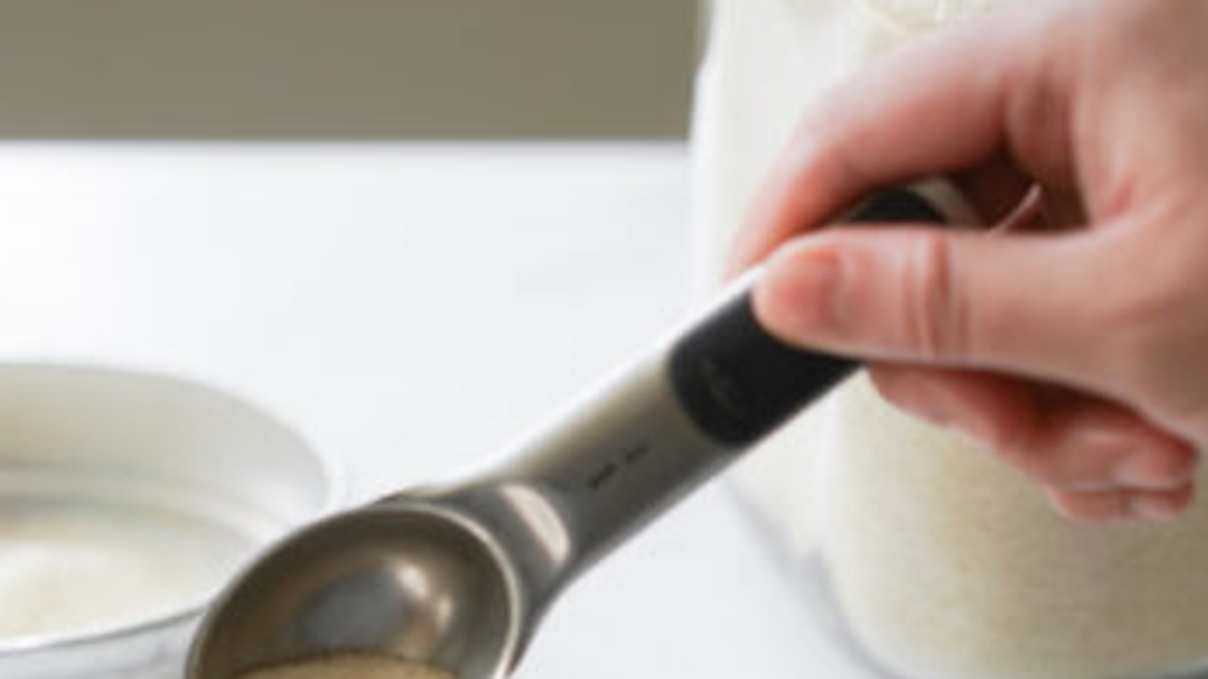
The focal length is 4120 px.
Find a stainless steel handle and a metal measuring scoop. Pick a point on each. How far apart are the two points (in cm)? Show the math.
Stainless steel handle: at (663, 428), depth ≈ 62.7 cm
Metal measuring scoop: at (523, 505), depth ≈ 63.1 cm
Difference across the image ≈ 2.4 cm
Depth difference = 63.1 - 62.7 = 0.4 cm
Total distance = sqrt(difference across the image^2 + depth difference^2) = sqrt(2.4^2 + 0.4^2) = 2.4 cm
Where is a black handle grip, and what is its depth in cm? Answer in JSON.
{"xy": [761, 362], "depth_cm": 62.3}
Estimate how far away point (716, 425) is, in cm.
62.7
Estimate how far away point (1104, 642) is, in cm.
73.3
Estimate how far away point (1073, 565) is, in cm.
72.2
